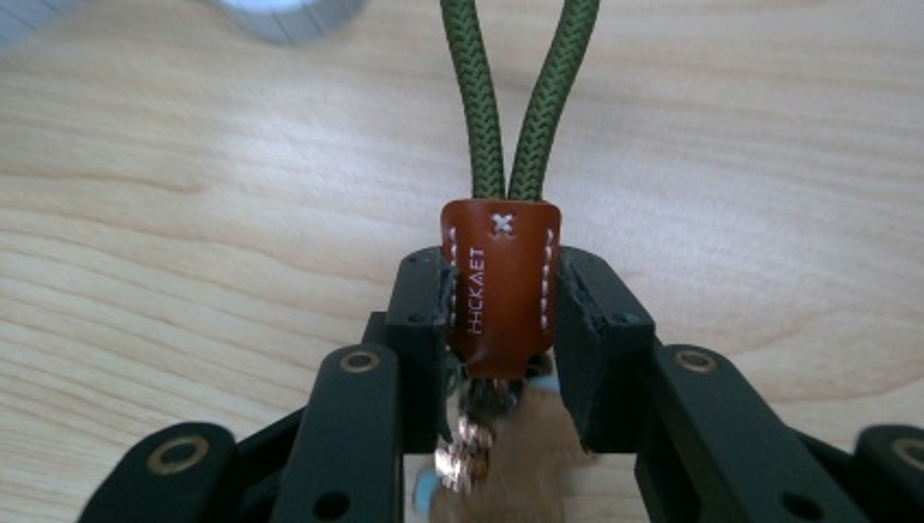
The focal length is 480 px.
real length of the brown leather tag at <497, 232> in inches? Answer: 1.2
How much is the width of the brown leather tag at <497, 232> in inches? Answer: 0.7
